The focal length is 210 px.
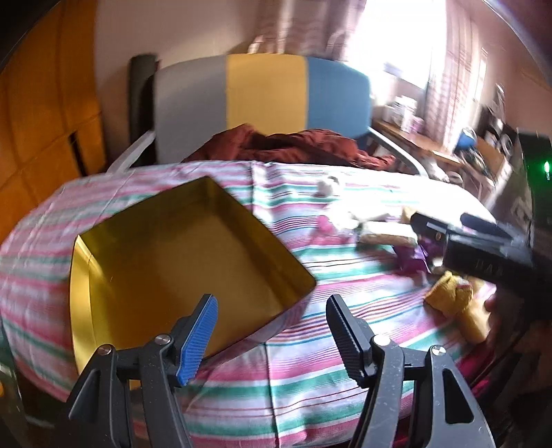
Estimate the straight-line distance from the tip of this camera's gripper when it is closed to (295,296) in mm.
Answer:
133

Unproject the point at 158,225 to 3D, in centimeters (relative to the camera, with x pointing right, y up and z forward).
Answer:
(-19.8, 2.7, 33.5)

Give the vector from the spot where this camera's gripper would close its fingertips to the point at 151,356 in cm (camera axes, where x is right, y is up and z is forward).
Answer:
(-4.4, -0.8, -6.9)

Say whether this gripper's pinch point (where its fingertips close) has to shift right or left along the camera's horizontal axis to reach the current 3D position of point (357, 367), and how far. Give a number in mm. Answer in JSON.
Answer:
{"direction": "right", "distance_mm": 33}

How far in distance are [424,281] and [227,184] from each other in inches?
16.45

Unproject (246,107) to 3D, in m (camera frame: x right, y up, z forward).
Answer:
(-0.118, 0.624, 0.845)

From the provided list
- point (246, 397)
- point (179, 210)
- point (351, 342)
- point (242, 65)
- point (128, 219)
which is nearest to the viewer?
point (351, 342)

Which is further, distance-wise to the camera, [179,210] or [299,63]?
[299,63]

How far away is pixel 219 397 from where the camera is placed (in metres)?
0.165

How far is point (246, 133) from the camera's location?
2.027 ft

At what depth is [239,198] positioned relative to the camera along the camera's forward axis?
1.298 feet

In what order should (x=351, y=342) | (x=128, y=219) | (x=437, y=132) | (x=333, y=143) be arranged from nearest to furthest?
(x=351, y=342), (x=128, y=219), (x=333, y=143), (x=437, y=132)

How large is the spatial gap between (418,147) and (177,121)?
1.229m

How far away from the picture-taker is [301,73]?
779 mm

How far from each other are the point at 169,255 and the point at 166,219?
9.0 centimetres

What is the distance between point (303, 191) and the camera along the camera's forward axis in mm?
428

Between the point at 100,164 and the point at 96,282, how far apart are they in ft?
3.939

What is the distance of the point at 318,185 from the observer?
41.7 cm

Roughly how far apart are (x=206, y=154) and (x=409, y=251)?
58.3 centimetres

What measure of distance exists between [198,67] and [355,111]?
2.693 ft

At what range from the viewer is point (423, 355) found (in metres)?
0.062

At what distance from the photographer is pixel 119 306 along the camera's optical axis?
22.5 centimetres

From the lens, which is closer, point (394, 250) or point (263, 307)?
point (263, 307)

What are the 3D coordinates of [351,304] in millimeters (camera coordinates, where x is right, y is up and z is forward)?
(102, -81, 247)

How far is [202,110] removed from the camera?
32.53 inches

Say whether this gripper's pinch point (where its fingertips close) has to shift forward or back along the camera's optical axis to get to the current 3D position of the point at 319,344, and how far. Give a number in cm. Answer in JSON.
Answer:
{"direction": "forward", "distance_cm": 8.1}

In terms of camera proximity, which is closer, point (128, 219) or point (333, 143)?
point (128, 219)
